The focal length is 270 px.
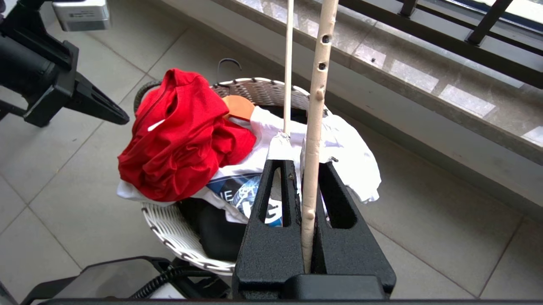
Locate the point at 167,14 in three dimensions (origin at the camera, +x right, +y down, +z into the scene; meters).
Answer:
(-0.421, -0.556, 1.085)

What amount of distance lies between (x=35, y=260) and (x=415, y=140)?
119.3 cm

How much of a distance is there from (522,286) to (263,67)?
88.9 centimetres

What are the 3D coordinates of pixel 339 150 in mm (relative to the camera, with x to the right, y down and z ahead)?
(101, -6, 421)

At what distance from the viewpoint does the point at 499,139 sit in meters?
0.49

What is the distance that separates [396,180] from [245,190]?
0.48 meters

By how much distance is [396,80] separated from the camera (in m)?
0.54

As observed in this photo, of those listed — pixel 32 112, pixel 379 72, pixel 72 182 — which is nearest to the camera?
pixel 32 112

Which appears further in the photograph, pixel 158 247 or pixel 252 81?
pixel 158 247

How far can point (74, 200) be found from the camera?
90.5cm

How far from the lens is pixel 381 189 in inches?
29.39

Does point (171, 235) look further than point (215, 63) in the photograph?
No

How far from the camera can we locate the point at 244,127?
1.662 feet

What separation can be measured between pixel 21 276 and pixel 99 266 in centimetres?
55.4

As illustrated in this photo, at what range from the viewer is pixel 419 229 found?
69.6 centimetres

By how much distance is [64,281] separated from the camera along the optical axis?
58.5cm

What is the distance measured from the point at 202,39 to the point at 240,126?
0.67 metres

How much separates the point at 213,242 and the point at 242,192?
0.319 feet

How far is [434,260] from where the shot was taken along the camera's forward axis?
668 mm

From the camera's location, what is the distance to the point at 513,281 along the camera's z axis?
2.048 feet

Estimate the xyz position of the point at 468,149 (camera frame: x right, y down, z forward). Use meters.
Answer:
(0.421, -0.010, 0.590)

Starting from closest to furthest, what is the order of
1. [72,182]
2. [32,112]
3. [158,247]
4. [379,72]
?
[32,112]
[379,72]
[158,247]
[72,182]

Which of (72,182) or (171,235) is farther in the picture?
(72,182)
